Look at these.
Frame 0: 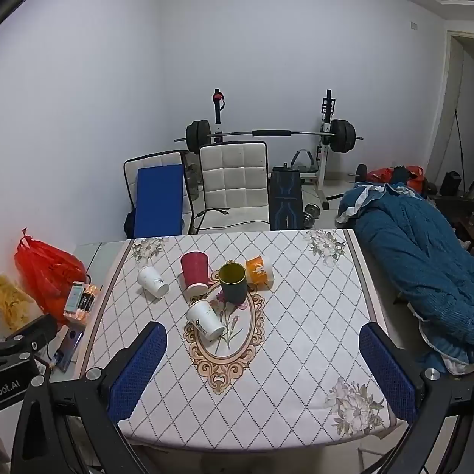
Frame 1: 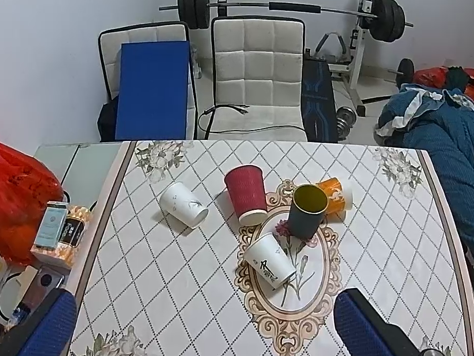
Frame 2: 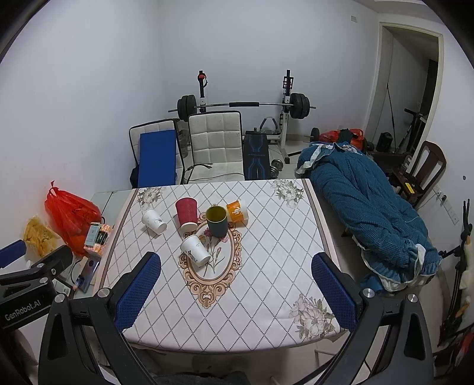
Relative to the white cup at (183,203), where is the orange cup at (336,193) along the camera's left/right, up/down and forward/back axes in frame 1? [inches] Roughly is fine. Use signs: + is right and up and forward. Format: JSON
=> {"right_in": 12, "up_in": 1, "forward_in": -1}
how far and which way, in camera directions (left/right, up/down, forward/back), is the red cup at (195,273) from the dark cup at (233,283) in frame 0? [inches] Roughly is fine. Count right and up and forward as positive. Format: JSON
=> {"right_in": -4, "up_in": 1, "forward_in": 1}
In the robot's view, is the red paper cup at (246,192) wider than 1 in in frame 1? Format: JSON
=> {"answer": true}
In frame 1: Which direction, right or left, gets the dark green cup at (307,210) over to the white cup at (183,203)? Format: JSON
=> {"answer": "left"}
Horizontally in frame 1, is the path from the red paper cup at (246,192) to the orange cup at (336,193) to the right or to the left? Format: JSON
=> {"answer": "right"}
